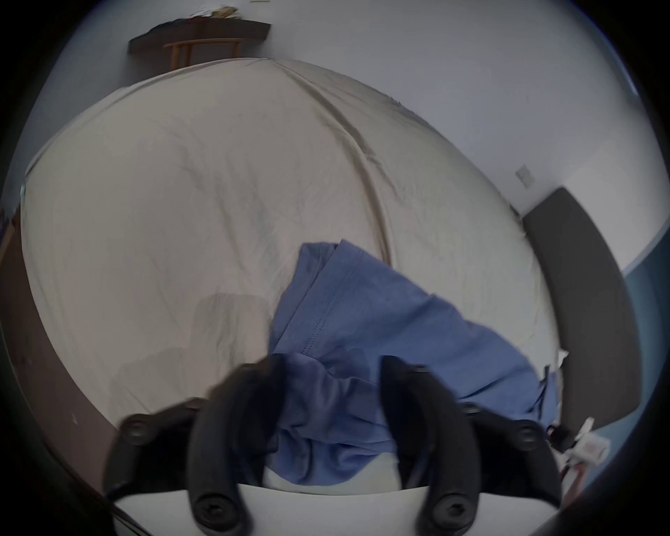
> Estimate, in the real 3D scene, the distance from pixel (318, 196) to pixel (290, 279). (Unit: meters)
0.093 m
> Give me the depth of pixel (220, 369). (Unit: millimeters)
102 mm
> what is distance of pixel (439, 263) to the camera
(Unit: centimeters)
22.8 cm
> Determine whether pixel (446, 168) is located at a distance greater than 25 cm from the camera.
yes
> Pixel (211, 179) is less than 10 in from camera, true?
yes
